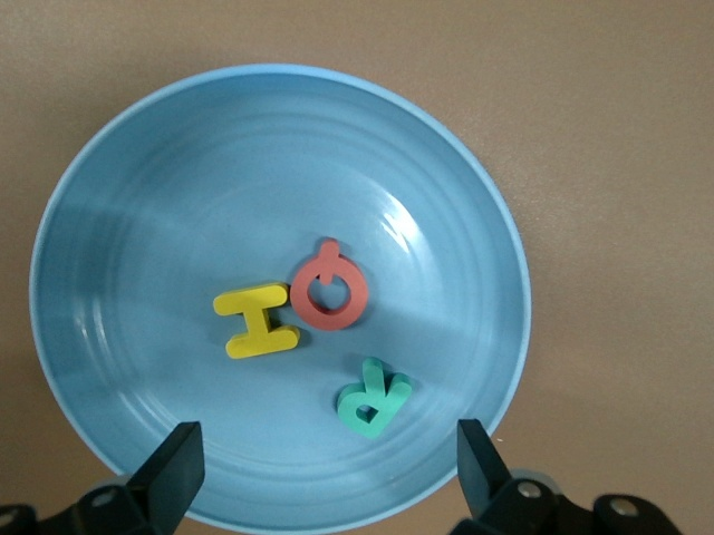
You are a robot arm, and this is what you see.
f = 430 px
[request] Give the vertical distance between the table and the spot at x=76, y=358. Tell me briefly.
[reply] The spot at x=76, y=358 is 18 millimeters above the table.
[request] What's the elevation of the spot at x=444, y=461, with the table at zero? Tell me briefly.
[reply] Relative to the table, the height of the spot at x=444, y=461 is 22 millimeters.
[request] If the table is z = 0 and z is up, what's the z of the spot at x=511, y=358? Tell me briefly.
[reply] Relative to the table, the height of the spot at x=511, y=358 is 24 millimeters.
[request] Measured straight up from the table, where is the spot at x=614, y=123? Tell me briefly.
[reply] The spot at x=614, y=123 is 0 millimeters above the table.
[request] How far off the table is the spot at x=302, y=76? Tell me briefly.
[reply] Relative to the table, the height of the spot at x=302, y=76 is 26 millimeters.
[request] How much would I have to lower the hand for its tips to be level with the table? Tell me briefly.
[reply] The tool tip's height over the table is 41 millimeters.
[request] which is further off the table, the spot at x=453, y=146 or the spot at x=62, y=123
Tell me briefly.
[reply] The one that's higher is the spot at x=453, y=146.
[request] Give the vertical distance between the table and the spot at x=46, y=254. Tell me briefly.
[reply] The spot at x=46, y=254 is 24 millimeters above the table.
